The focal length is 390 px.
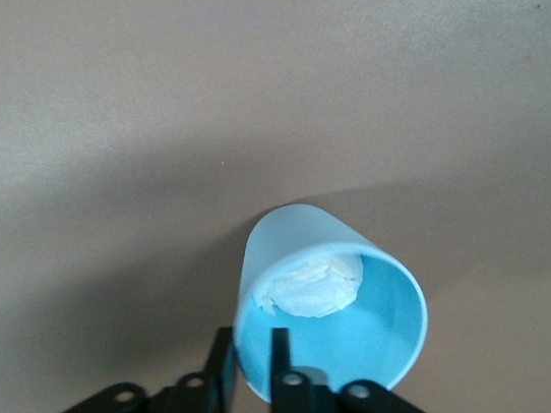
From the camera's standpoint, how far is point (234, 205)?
220 mm

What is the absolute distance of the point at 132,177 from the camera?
213 millimetres

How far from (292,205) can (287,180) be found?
0.016m

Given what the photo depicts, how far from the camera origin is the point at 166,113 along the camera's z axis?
0.204m

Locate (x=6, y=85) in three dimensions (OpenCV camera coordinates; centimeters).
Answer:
(-13.6, -6.1, 19.8)

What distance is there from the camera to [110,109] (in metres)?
0.203

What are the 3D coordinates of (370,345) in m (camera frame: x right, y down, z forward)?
(0.040, 0.059, 0.166)

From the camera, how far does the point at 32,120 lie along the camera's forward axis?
0.203 meters

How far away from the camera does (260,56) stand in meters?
0.201

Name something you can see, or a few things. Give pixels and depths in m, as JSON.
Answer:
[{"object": "blue cup", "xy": [328, 309], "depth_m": 0.192}]

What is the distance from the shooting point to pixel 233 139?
0.211m

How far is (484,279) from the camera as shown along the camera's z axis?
0.229m

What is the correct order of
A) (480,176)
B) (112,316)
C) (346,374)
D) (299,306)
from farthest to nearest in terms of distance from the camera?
1. (112,316)
2. (480,176)
3. (299,306)
4. (346,374)

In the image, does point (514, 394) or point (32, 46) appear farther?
point (514, 394)

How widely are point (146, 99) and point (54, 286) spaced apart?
0.409ft

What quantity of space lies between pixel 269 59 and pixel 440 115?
0.094 m

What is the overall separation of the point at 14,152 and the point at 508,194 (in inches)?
10.52

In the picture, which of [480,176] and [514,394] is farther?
[514,394]
